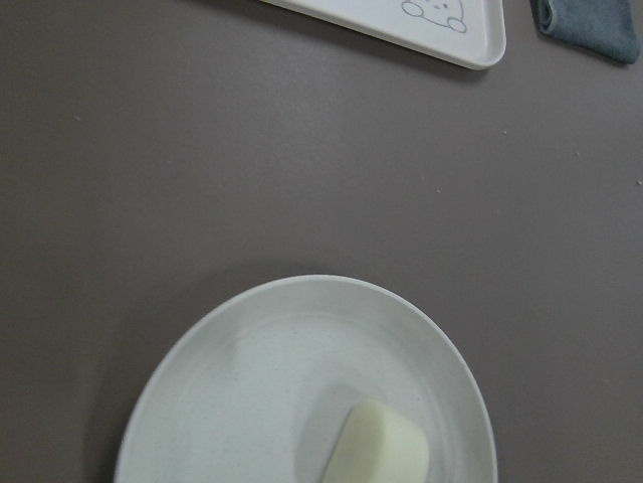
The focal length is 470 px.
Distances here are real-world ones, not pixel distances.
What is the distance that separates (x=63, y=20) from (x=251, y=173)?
0.13 m

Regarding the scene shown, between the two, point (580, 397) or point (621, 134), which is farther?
point (621, 134)

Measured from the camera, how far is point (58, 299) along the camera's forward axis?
221mm

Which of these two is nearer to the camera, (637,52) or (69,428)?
(69,428)

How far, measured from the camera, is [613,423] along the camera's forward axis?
13.43 inches

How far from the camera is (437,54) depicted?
1.135ft

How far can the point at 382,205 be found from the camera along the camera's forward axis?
0.30 m

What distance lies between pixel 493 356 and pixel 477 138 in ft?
0.52

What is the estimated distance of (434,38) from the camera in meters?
0.35

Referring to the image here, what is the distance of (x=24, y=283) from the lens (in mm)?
217

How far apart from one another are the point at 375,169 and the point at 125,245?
16.1cm

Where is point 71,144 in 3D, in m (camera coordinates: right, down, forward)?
(-0.128, -0.051, 0.239)

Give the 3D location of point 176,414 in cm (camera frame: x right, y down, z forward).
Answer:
(-6.8, 8.0, 22.0)

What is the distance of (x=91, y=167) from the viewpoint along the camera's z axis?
0.24 metres

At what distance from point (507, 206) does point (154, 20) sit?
0.27 metres

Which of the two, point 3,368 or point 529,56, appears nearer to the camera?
point 3,368

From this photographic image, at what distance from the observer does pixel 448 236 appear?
32.0 centimetres

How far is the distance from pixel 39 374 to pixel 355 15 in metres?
0.29

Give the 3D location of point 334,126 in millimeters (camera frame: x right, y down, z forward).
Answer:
(8, -76, 303)

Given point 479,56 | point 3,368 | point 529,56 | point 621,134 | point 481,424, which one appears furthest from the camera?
point 621,134

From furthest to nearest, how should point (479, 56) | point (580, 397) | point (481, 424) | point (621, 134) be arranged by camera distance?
1. point (621, 134)
2. point (479, 56)
3. point (580, 397)
4. point (481, 424)

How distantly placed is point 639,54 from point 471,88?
0.725 ft

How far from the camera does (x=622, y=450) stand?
0.34 metres
